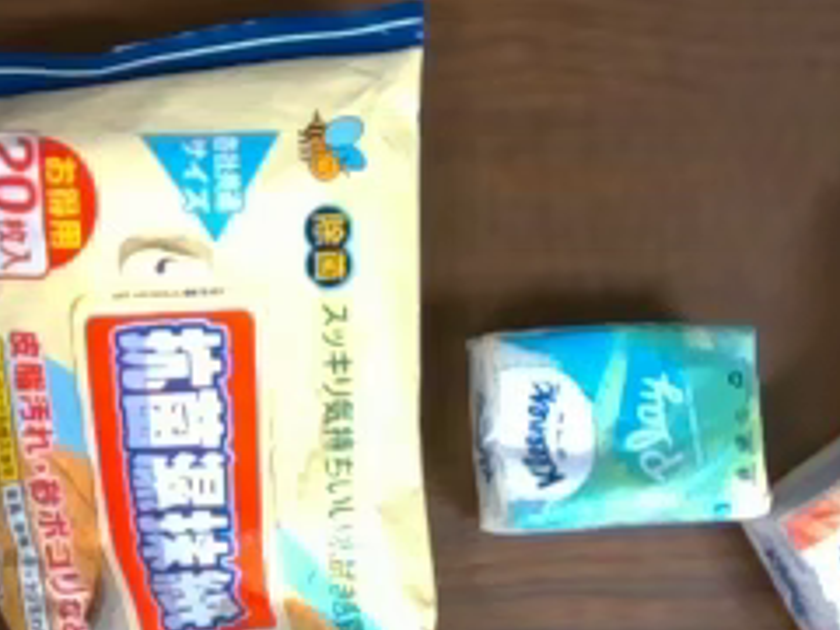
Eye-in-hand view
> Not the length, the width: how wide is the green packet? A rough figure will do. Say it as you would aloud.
Fifty-two millimetres.
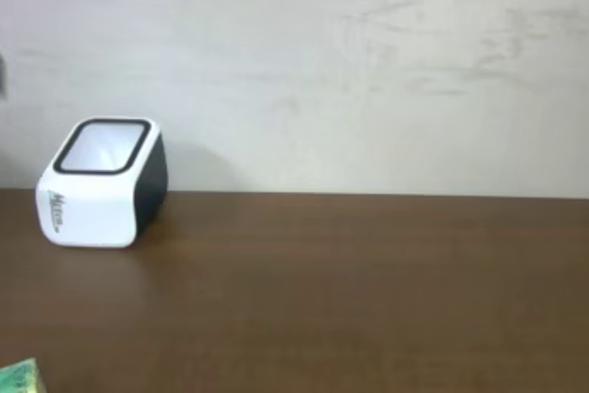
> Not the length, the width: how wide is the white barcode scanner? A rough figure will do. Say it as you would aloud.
One hundred fifteen millimetres.
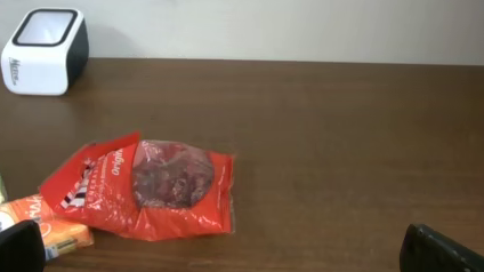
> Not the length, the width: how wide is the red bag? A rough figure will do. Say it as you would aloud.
Eighty-five millimetres.
